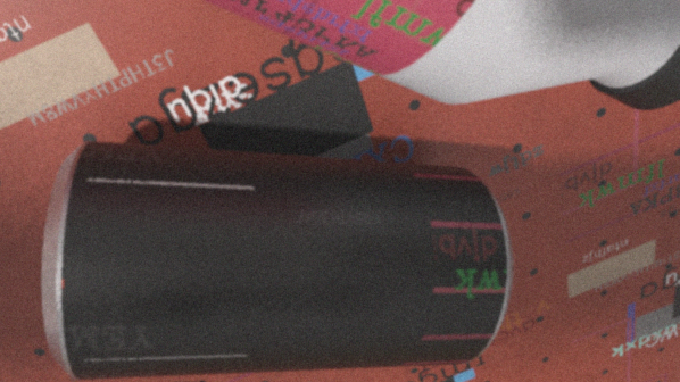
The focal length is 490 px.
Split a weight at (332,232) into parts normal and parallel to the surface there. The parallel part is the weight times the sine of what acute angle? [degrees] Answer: 49
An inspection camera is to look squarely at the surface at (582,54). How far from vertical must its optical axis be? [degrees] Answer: 37
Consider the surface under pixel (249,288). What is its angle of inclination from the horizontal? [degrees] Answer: 24
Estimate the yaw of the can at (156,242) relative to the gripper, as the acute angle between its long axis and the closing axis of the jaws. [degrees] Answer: 9
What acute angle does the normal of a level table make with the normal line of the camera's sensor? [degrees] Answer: 32
